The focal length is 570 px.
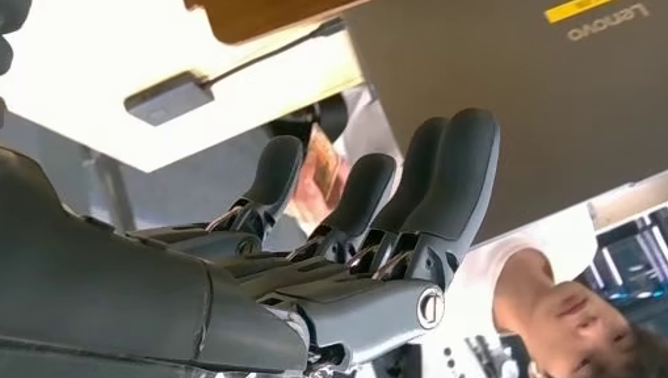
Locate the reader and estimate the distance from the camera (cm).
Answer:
[167, 99], 56.8 cm

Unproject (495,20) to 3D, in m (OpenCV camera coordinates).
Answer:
(0.122, -0.127, 0.410)

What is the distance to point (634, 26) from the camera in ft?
1.254

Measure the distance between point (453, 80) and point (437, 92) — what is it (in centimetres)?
1.5

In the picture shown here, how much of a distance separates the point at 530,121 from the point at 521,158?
0.094ft

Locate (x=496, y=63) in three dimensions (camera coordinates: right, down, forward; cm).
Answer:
(11.8, -9.1, 39.6)

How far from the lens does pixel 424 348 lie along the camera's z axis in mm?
2041

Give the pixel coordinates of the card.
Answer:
(323,171)

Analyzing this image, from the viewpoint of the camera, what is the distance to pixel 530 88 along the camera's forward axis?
1.253 ft

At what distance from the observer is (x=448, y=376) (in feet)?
6.659

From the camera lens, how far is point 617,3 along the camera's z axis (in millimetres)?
393

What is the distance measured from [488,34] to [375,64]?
0.087 metres

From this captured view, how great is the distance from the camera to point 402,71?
0.411 m

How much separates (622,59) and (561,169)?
0.098m

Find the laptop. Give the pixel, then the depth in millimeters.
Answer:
(650, 55), 371 millimeters

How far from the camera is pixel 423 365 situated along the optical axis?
201.5 cm

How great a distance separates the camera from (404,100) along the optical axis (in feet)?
1.316
